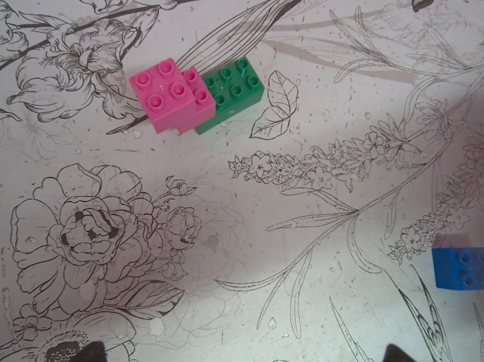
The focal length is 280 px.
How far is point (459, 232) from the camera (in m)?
0.25
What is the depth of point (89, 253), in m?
0.21
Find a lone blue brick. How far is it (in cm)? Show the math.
Pixel: (460, 267)
Edge pixels: (461, 248), (462, 290)
Apparent size = √((462 - 461)² + (290 - 248)²) = 42 px
Real size ≈ 3.1 cm
Distance from the camera = focal length × real size / apparent size = 280 × 3.1 / 42 = 20.7 cm
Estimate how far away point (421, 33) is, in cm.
27.8
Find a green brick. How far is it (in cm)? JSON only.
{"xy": [236, 86], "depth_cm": 22.1}
